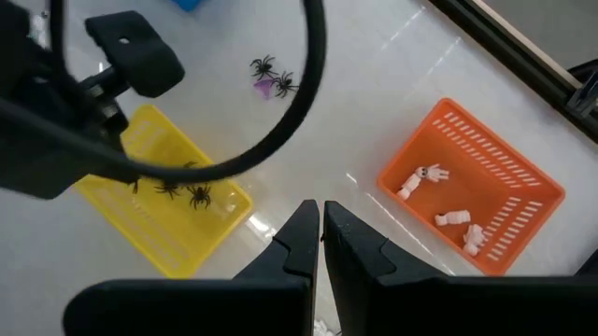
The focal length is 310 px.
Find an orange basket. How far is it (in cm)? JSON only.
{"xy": [497, 187], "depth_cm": 34.6}
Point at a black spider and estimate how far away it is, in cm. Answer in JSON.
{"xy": [263, 64], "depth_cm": 36.0}
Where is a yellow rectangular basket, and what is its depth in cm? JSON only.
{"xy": [175, 232], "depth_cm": 34.8}
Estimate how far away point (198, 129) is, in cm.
35.9
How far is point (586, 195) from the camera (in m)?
0.35
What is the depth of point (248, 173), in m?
0.36
